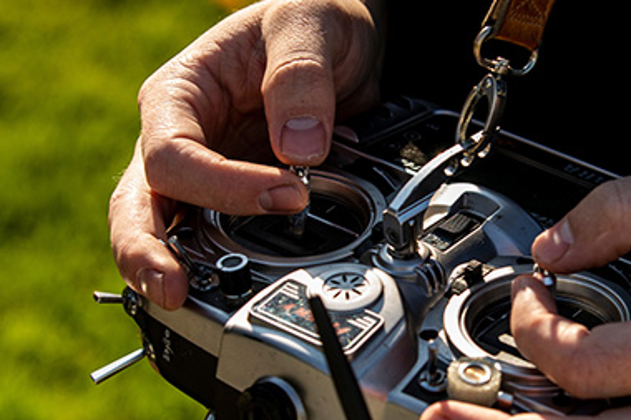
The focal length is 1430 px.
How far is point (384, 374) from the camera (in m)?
0.413
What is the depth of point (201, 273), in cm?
45.2
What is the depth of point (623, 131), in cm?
54.5
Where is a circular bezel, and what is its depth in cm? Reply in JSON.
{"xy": [502, 291], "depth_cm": 45.2}
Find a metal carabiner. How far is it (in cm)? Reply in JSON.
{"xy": [492, 120], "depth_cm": 48.0}
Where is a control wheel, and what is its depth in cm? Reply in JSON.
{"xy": [271, 414], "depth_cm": 40.9}
